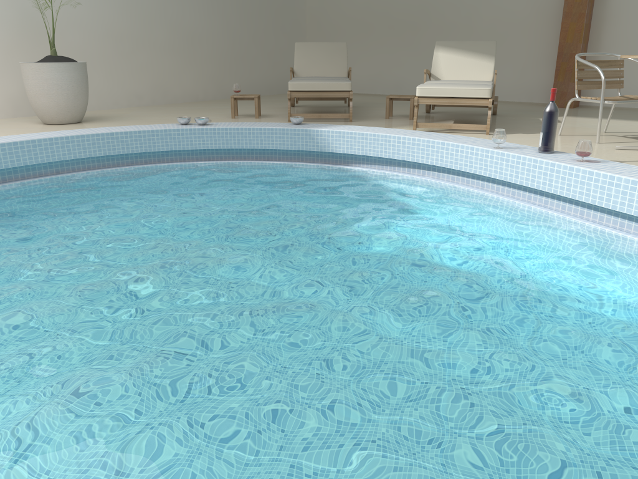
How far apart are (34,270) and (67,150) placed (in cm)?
235

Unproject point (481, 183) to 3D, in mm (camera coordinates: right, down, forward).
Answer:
(1257, -432, 4278)

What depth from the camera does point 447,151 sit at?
4.36 metres

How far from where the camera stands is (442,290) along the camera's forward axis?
248 centimetres

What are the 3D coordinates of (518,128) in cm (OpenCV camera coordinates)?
(205, -114, 568)

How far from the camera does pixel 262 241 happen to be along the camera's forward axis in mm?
3119

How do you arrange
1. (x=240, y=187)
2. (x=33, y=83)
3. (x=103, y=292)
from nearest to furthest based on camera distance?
(x=103, y=292), (x=240, y=187), (x=33, y=83)

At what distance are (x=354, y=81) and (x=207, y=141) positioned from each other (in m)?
5.39

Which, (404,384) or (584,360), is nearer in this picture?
(404,384)

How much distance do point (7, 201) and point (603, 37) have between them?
734cm

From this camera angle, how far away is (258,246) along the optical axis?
3038mm

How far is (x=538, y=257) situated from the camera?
2.87 meters

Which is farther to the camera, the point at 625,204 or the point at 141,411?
the point at 625,204

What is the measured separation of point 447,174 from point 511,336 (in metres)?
2.63

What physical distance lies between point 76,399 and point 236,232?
167 centimetres

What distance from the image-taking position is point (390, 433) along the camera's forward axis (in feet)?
5.11

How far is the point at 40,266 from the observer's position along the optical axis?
277cm

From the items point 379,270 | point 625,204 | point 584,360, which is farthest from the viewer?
point 625,204

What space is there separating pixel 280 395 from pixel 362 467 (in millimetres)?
393

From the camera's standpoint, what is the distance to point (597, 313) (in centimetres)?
226

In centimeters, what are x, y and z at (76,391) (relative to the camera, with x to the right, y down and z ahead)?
(-77, 48, 175)

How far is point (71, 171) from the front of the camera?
4.90 metres

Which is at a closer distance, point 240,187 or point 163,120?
point 240,187
